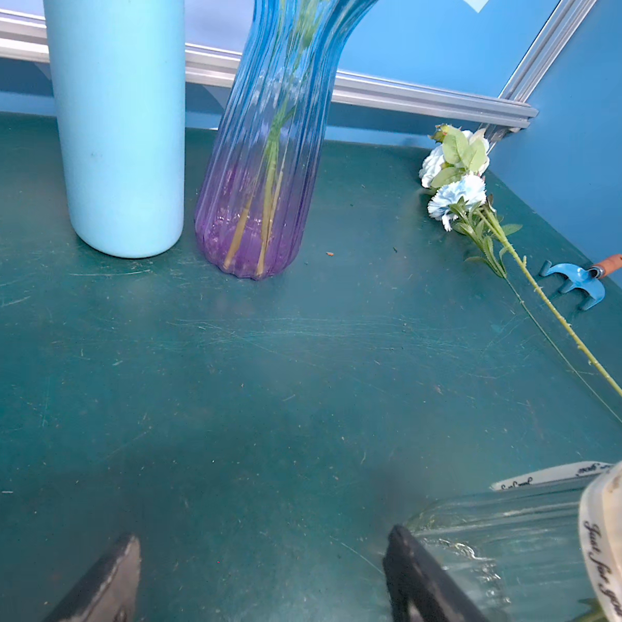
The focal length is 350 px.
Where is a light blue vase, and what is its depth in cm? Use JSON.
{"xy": [115, 42], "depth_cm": 19.2}
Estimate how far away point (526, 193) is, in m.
0.630
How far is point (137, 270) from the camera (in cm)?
29.5
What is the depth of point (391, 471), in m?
0.252
